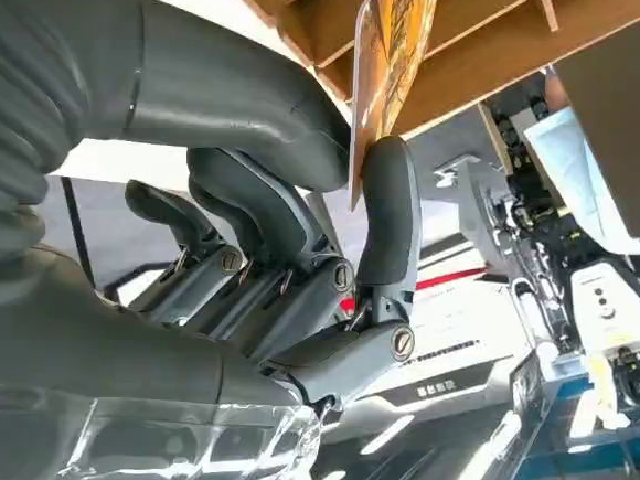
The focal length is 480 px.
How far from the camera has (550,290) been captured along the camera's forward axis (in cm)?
201.3

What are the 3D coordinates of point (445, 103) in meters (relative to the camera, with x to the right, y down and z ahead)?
(0.069, -0.075, 0.254)

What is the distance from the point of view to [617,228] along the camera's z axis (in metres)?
0.828

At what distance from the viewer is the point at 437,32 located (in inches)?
8.63

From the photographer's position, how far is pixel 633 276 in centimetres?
179.9

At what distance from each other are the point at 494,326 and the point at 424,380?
65.16 inches

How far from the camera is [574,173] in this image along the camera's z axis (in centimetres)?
86.8

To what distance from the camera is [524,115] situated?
2.156 metres

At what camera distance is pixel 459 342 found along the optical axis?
26.153 ft

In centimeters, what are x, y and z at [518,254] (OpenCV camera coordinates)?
(89.8, 6.5, 207.6)

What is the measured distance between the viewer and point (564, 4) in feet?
0.718

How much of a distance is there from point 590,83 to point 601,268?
181.8 cm

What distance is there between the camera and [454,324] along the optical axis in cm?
801.2

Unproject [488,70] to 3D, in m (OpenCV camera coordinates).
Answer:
(0.089, -0.089, 0.242)
